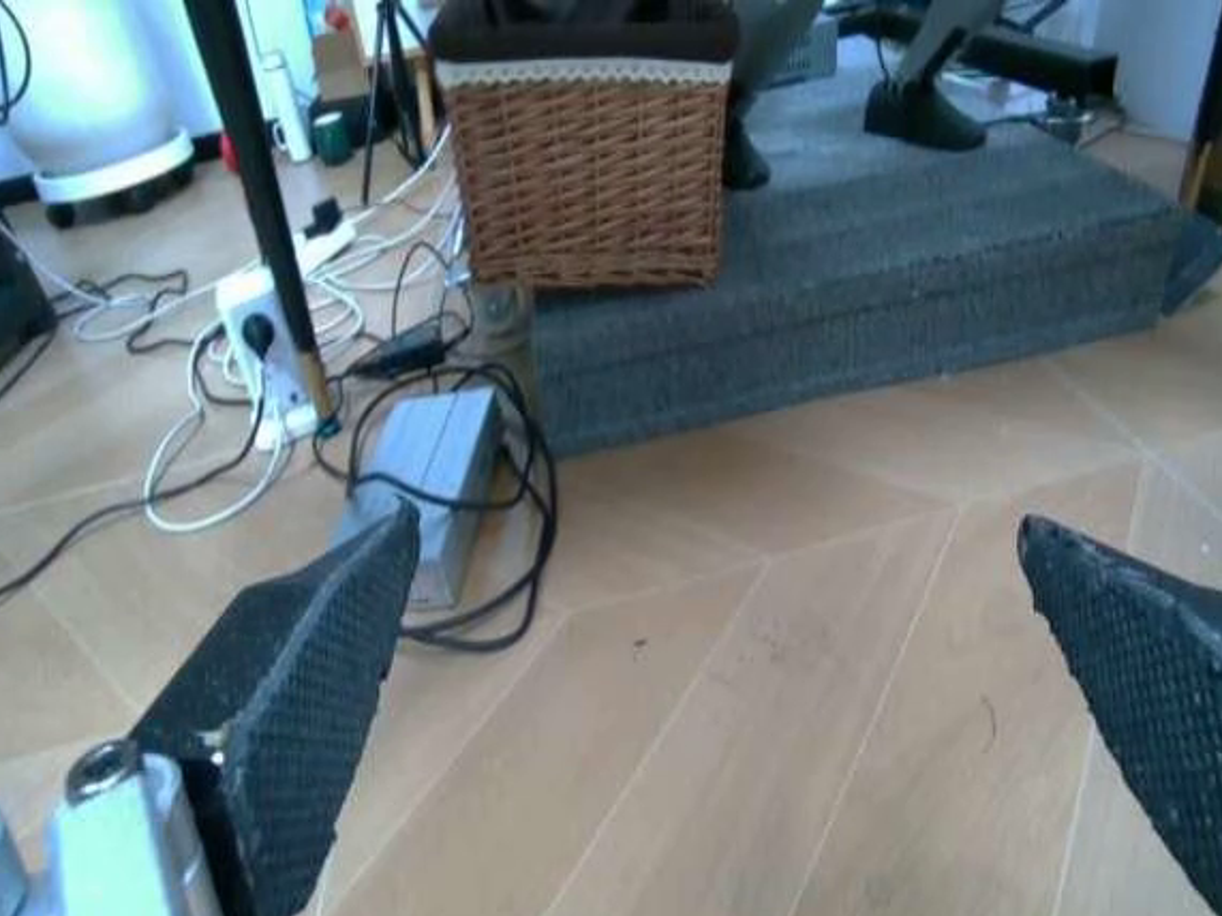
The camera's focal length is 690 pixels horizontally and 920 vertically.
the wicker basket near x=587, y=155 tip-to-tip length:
287 millimeters
